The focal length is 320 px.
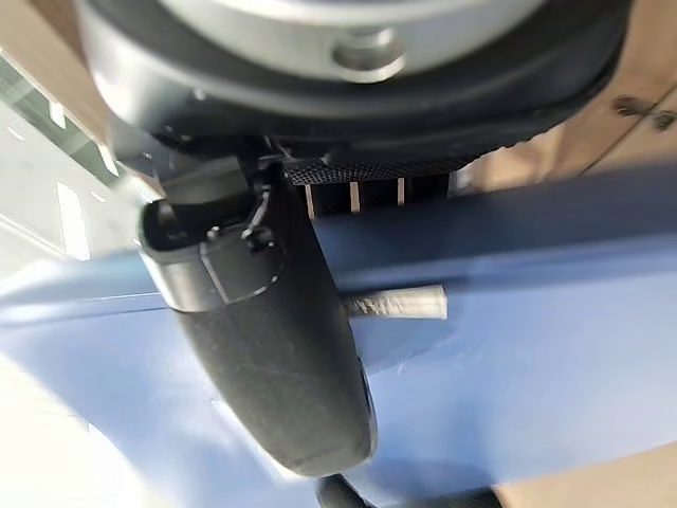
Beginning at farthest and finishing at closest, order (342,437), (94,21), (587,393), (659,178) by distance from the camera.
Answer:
(587,393) → (659,178) → (342,437) → (94,21)

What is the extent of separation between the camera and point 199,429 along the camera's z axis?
0.467ft

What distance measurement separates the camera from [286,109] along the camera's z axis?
0.051 m

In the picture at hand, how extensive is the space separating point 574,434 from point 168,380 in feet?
0.637

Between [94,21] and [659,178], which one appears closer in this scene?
[94,21]

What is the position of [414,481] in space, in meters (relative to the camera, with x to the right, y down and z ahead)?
(0.042, 0.118, 0.175)

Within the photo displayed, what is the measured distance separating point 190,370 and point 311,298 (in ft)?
0.246

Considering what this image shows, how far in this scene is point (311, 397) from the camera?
0.268 feet

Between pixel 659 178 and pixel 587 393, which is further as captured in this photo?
pixel 587 393

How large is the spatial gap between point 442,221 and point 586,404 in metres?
0.121

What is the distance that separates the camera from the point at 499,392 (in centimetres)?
13.5

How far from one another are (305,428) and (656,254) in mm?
113

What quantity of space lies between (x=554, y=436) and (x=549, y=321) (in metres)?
0.092

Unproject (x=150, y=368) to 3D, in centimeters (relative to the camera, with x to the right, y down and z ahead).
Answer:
(-6.9, 3.9, 12.1)

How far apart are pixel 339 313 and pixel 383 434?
0.090 metres

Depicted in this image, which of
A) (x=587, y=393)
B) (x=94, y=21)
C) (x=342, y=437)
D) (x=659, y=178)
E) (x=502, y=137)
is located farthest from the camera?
(x=587, y=393)

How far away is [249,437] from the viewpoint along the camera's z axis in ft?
0.490

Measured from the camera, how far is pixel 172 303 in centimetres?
6.6

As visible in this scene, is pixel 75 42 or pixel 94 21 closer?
pixel 94 21

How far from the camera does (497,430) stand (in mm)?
153

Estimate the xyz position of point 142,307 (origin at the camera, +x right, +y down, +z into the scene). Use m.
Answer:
(-0.066, 0.015, 0.110)

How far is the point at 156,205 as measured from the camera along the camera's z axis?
0.066m

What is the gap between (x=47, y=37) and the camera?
4.10 inches
